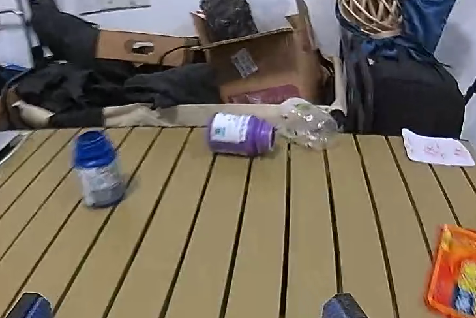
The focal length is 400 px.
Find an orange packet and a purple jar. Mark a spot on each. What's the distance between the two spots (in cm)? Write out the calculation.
Orange packet: pixel (469, 273), depth ≈ 36.6 cm
Purple jar: pixel (240, 134), depth ≈ 60.0 cm
Gap in the image plane ≈ 29.7 cm
Depth gap = 60.0 - 36.6 = 23.4 cm
Distance = √(gap in the image plane² + depth gap²) = √(29.7² + 23.4²) = 37.8 cm
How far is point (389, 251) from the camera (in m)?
0.422
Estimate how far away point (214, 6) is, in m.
0.938
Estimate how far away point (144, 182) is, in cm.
60.3
